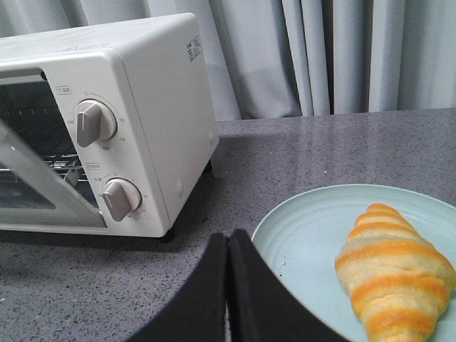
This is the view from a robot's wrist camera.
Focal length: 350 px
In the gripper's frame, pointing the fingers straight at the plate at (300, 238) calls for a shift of 2.8 in right and 4.7 in down.
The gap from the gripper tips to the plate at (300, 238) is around 9.6 in.
